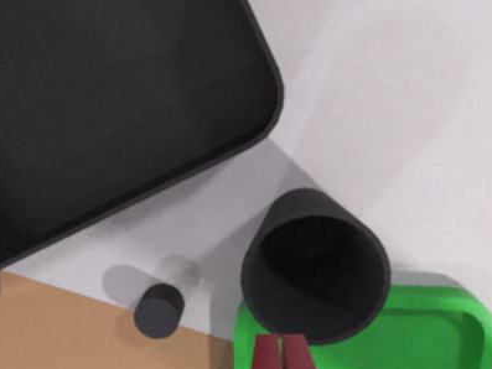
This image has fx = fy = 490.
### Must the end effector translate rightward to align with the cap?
No.

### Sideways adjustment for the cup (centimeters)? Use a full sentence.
The arm's lateral step to align the jaws with the cup is 2.9 cm to the right.

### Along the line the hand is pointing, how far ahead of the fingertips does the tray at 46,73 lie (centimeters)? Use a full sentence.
Depth-wise, along the approach, the tray at 46,73 lies in front of the fingers by 15.7 cm.

